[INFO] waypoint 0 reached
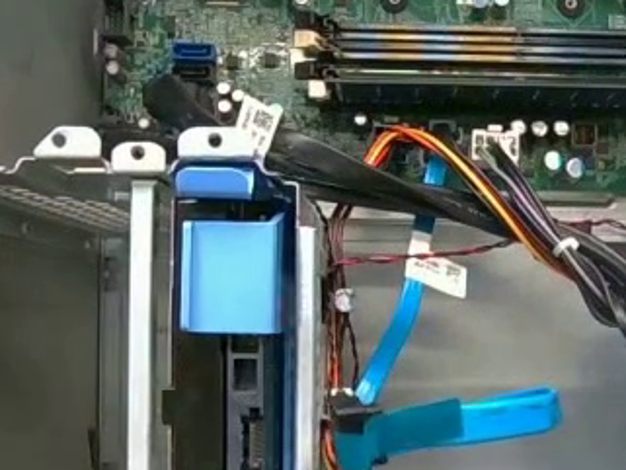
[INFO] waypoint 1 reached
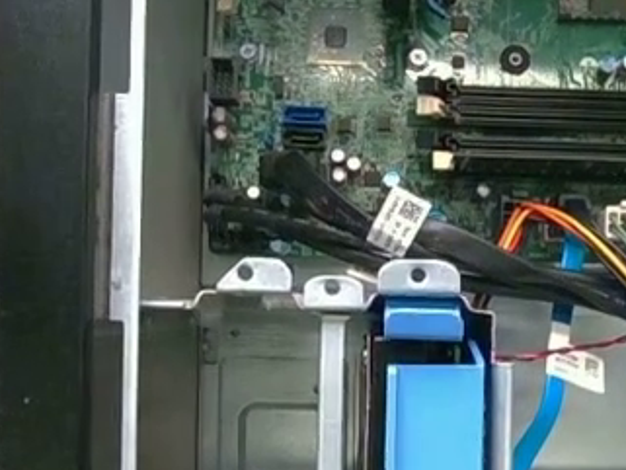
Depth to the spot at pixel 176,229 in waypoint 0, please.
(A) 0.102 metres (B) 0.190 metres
(B)
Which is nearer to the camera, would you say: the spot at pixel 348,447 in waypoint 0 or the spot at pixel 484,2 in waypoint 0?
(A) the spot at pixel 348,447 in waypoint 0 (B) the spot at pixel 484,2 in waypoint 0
(A)
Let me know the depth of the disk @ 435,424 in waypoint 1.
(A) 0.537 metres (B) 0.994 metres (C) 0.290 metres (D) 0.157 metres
(D)
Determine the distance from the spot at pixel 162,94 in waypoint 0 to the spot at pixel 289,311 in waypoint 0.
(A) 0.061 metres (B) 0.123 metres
(B)
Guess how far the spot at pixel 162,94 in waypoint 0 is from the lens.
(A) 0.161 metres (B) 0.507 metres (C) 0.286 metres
(C)
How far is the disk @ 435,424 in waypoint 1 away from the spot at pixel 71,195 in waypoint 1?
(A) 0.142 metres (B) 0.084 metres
(B)
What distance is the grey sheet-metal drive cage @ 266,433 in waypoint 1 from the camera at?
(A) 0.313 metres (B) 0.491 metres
(A)
